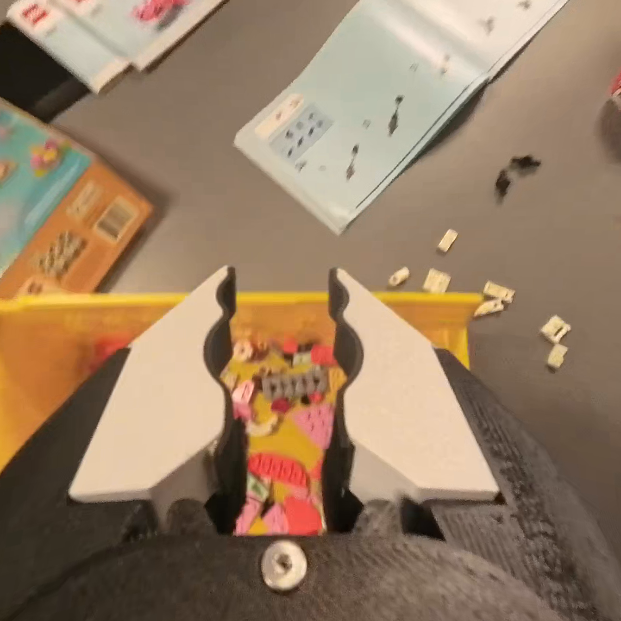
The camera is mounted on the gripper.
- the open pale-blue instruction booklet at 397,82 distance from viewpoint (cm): 31.9
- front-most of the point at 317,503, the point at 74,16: point at 317,503
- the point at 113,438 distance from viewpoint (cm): 6.9
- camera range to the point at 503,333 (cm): 30.1
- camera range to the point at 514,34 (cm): 34.4
